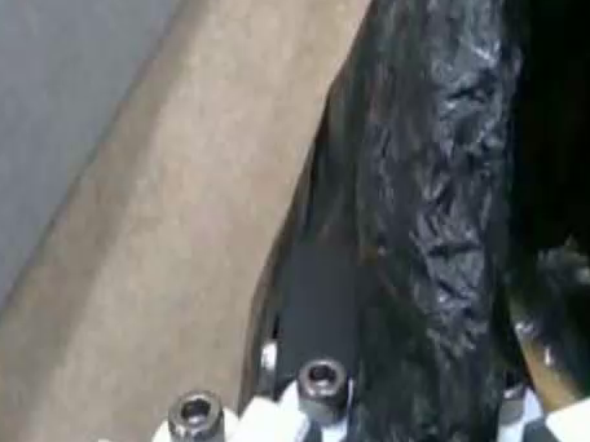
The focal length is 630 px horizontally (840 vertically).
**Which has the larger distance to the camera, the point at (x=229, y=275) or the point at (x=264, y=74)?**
The point at (x=264, y=74).

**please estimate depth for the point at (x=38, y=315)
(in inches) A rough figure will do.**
~22 inches.

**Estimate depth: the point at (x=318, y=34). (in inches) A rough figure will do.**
~25 inches.

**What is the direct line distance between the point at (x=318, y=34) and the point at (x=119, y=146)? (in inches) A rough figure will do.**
~8 inches.

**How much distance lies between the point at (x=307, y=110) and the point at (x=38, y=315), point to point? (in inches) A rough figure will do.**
~11 inches.

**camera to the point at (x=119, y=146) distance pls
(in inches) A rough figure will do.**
~24 inches.

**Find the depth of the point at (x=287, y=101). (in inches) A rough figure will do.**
~24 inches.

